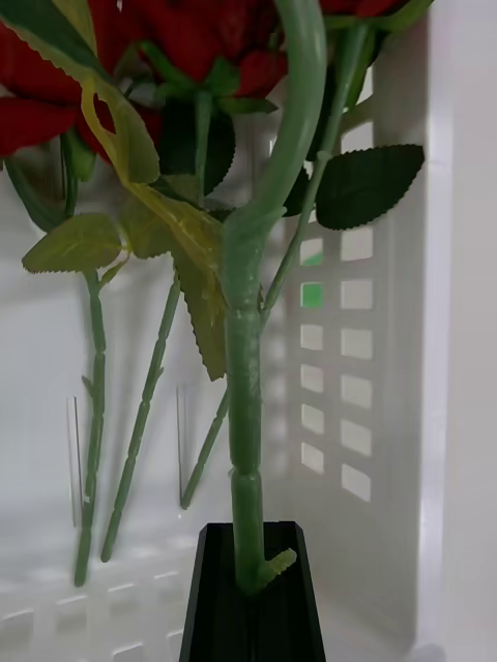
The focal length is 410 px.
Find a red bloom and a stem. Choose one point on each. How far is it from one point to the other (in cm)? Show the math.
Red bloom: at (192, 37), depth ~ 16.0 cm
Stem: at (95, 306), depth ~ 21.6 cm
Difference across the image ~ 11.9 cm
Depth difference = 21.6 - 16.0 = 5.6 cm
Total distance = sqrt(difference across the image**2 + depth difference**2) = sqrt(11.9**2 + 5.6**2) = 13.2 cm
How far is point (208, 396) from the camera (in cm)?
24.5
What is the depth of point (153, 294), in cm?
22.8
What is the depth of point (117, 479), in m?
0.228
